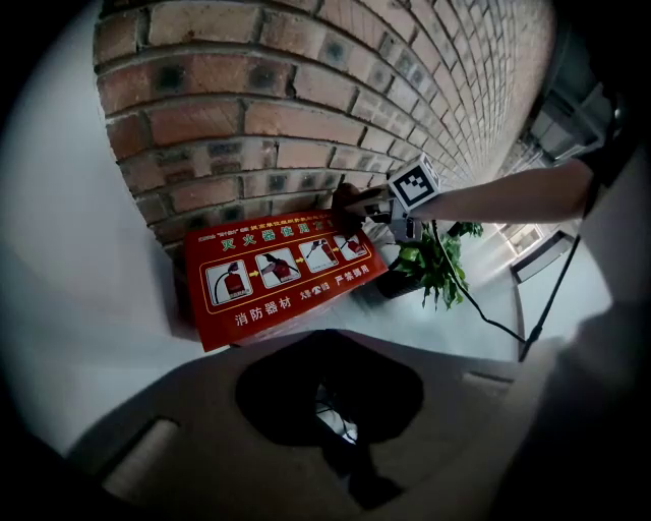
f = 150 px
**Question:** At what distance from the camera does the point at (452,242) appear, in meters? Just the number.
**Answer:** 0.660

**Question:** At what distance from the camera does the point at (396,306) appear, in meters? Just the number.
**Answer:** 1.052

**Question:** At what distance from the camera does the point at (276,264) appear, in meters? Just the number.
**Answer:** 0.249

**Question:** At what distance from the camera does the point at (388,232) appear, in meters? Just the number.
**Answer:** 1.047

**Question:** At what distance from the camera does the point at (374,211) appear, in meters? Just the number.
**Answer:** 0.290

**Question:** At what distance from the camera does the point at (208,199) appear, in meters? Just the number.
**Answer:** 0.219

